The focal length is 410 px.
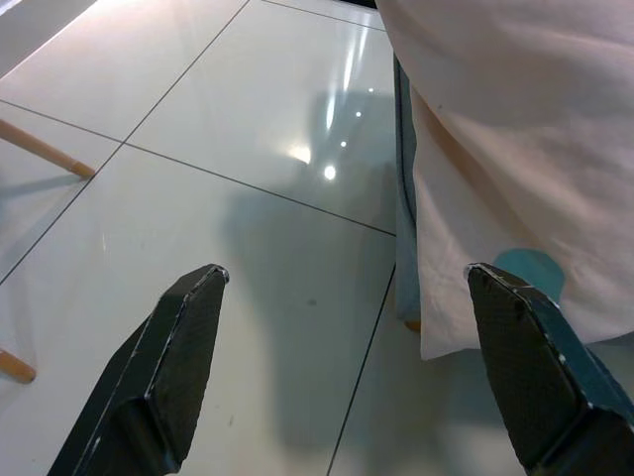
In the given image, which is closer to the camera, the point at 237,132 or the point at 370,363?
the point at 370,363

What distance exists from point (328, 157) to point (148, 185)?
36.5 cm

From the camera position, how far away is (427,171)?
289mm

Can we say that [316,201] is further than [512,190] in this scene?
Yes

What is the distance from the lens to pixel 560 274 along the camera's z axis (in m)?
0.210

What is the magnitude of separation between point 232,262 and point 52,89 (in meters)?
0.637

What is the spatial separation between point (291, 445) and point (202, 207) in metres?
0.447

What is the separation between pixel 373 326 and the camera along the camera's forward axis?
0.660 metres

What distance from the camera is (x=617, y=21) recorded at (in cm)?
21.0

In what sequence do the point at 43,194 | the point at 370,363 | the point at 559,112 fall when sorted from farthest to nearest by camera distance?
the point at 43,194 > the point at 370,363 > the point at 559,112

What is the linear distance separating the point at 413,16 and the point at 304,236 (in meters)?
0.513

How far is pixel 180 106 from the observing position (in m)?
0.910

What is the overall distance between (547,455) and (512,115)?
20.4cm

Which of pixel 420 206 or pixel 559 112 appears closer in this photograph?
pixel 559 112

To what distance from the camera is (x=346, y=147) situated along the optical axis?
2.768 ft

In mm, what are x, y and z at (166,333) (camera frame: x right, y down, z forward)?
(-29, 20, 75)

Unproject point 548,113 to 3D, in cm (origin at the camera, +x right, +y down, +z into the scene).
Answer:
(12.4, -6.4, 21.9)

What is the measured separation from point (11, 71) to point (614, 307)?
121.6 cm

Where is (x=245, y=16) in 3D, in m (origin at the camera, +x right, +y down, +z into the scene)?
(-0.204, -0.566, 1.062)

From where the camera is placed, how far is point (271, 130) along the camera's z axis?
87.7 centimetres

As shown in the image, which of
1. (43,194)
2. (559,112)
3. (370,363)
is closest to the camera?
(559,112)

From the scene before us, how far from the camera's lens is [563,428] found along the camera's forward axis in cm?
6.8

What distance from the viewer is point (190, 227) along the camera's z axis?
74.6 cm
